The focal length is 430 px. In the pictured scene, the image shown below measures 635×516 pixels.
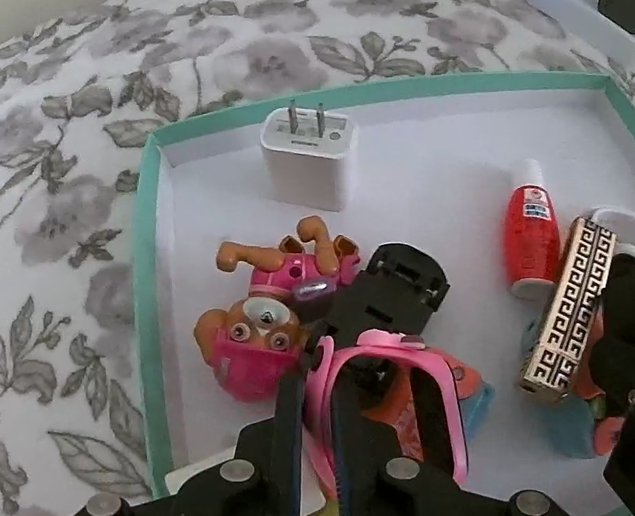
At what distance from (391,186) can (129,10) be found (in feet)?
1.030

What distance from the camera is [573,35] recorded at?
0.284 m

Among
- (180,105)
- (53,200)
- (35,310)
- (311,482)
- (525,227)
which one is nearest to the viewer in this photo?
(311,482)

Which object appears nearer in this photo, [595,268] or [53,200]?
[595,268]

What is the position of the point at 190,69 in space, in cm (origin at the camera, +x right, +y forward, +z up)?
(-8.7, 26.7, 13.2)

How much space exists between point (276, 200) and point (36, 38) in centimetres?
36.5

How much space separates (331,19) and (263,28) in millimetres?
52

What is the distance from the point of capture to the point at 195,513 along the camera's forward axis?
0.205 feet

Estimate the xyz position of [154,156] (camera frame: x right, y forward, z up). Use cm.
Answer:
(-8.5, 21.0, 5.4)

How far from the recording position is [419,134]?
0.230 meters

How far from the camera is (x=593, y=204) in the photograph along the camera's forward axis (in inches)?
8.13

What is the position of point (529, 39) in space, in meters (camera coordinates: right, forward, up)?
(0.168, 0.277, 0.175)

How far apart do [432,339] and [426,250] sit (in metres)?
0.044

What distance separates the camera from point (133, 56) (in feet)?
0.953

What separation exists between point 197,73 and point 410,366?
9.35 inches

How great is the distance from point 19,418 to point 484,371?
0.234 metres

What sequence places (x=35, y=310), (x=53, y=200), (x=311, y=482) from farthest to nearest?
(x=53, y=200), (x=35, y=310), (x=311, y=482)

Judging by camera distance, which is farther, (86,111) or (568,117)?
(86,111)

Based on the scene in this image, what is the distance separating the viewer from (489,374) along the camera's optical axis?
0.562 feet

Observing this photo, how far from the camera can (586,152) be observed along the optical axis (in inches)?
8.77

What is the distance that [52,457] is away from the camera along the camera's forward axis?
0.166 metres

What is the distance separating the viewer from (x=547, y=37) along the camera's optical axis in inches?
11.01

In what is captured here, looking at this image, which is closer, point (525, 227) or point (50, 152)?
point (525, 227)
